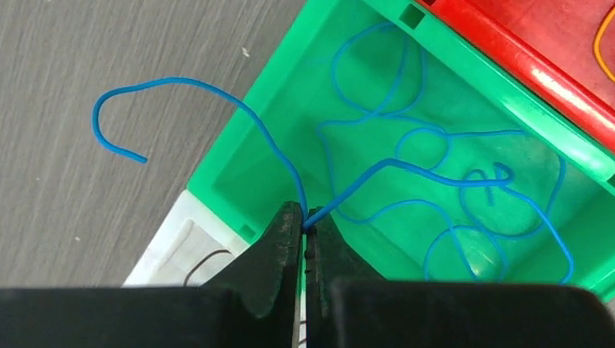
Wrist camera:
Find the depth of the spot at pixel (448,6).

Roughly 15.1 cm.

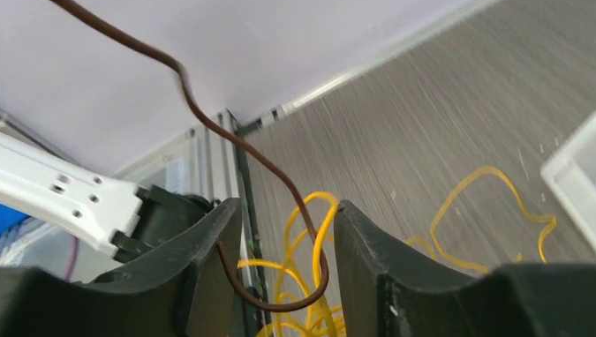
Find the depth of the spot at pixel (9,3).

Roughly 48.7 cm.

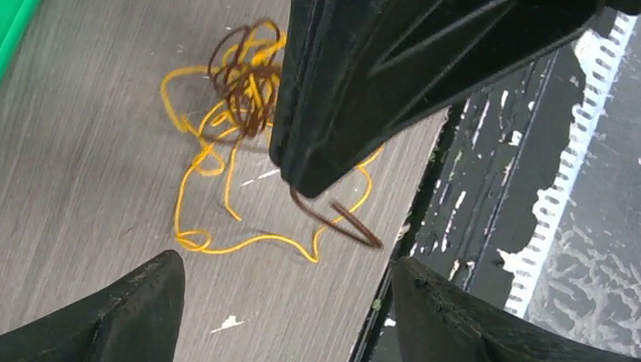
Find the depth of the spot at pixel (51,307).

Roughly 29.0 cm.

